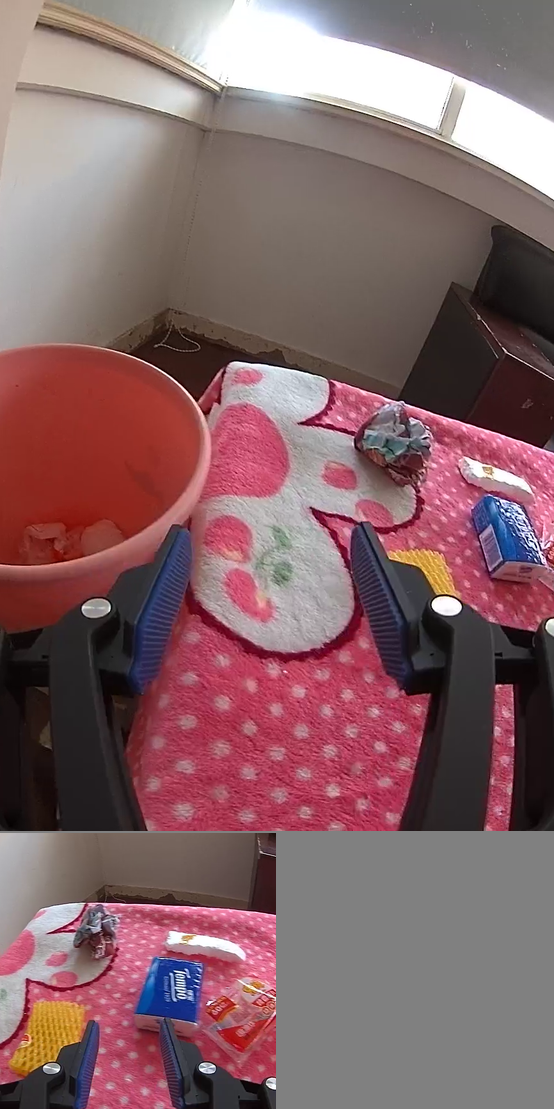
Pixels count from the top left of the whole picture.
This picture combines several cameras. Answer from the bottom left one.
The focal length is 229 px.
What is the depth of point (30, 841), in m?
0.897
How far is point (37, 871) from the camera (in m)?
0.997
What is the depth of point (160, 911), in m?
0.321
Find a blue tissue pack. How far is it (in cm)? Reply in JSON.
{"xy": [170, 995], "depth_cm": 19.2}
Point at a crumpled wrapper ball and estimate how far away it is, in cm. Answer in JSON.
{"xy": [96, 934], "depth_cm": 26.3}
